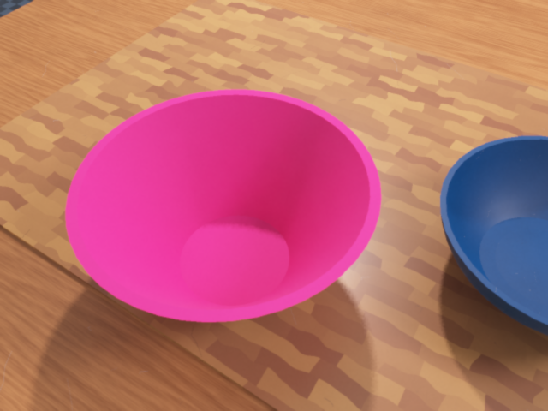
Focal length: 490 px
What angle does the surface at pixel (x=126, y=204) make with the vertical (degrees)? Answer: approximately 31 deg
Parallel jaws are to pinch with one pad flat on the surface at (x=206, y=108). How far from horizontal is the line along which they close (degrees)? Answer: approximately 30 deg
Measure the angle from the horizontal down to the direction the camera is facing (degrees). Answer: approximately 49 deg
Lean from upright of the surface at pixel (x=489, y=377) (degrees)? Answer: approximately 90 deg
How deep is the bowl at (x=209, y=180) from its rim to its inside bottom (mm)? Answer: approximately 60 mm
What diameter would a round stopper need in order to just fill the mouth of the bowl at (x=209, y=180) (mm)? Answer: approximately 132 mm
